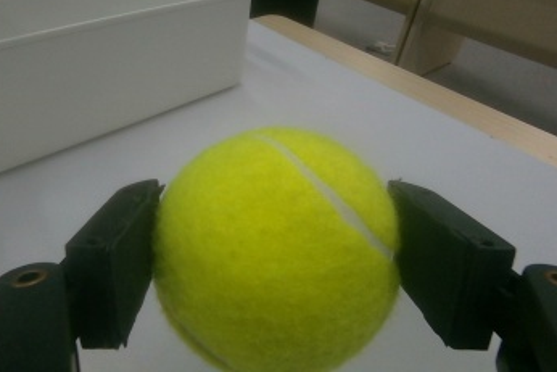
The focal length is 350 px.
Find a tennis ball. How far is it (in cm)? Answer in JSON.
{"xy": [276, 242], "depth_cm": 6.2}
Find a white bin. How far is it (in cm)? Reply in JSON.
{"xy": [39, 66], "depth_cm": 23.0}
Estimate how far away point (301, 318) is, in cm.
6.1
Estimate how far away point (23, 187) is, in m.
0.251
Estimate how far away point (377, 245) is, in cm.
6.7
